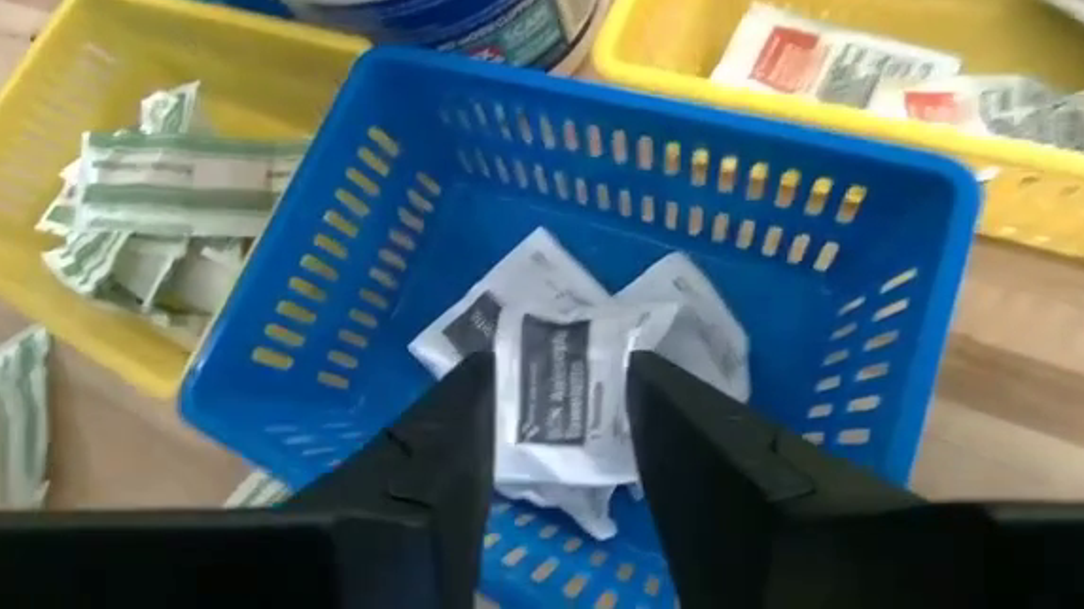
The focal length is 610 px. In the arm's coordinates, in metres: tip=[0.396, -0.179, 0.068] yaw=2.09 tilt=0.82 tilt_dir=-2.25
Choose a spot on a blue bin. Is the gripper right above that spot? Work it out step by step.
Blue bin: at (878, 233)
Going straight down, the gripper lands at: (640, 423)
Gap right in the picture ≈ 0.062 m
Gap up in the picture ≈ 0.036 m
Picture right, in the arm's axes = (cos(yaw), sin(yaw)) = (cos(2.09), sin(2.09)) = (-0.496, 0.868)
Picture up, in the arm's axes = (-sin(yaw), cos(yaw)) = (-0.868, -0.496)
Move = gap right · picture right + gap up · picture up = 0.062 · (-0.496, 0.868) + 0.036 · (-0.868, -0.496) = (-0.062, 0.036) m
Goal = tip + move = (0.396, -0.179) + (-0.062, 0.036) = (0.334, -0.143) m
Distance to move = √((-0.062)² + 0.036²) = 0.072 m
Lined up (within 0.02 m)? 0.072 ≥ 0.02, so no
